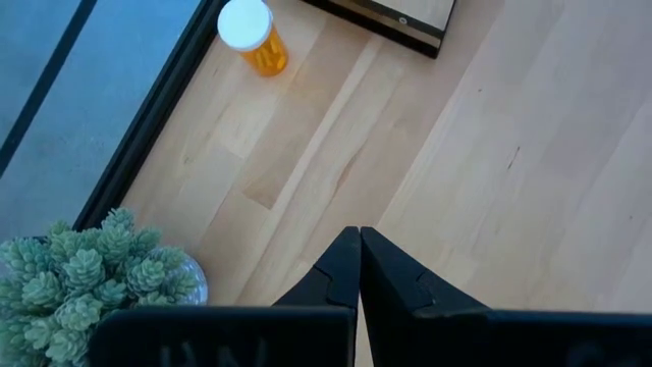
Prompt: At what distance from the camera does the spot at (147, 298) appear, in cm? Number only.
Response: 22.3

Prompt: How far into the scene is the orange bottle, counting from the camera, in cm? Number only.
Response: 26.6

